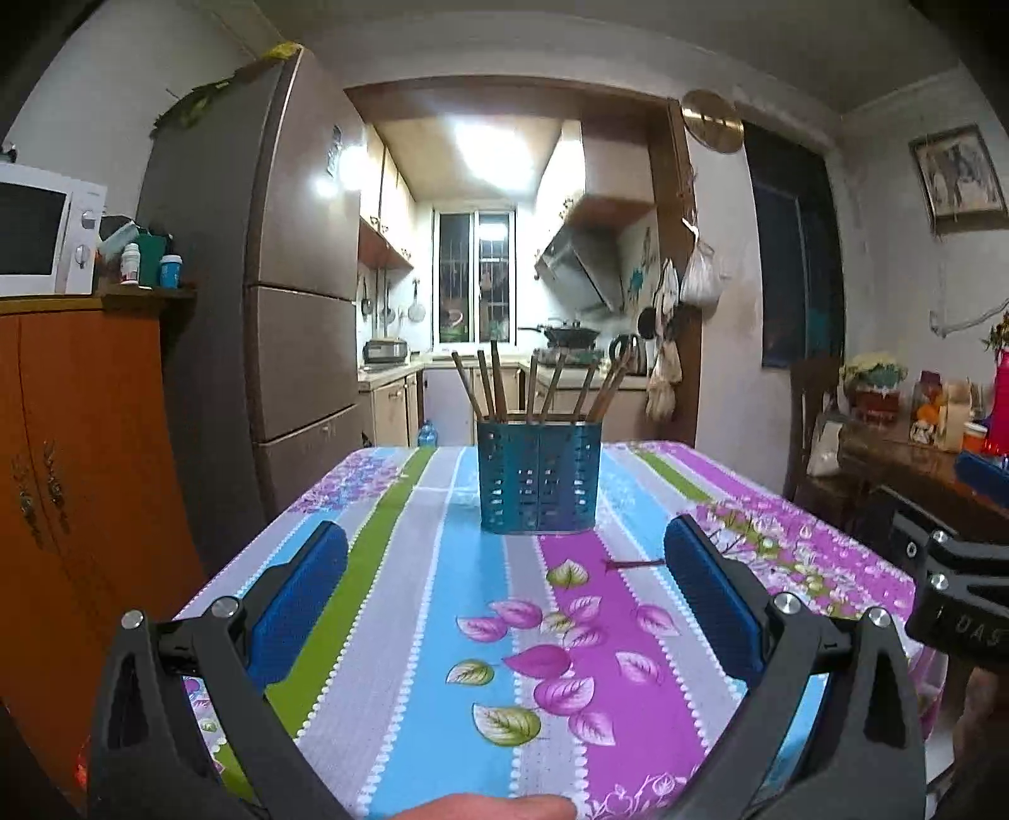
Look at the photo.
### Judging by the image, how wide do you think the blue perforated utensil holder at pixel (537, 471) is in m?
0.145 m

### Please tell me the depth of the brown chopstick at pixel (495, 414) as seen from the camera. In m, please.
0.440 m

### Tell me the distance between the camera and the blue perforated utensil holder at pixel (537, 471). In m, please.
0.450 m

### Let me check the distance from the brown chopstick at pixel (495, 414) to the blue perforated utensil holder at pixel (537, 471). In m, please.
0.083 m

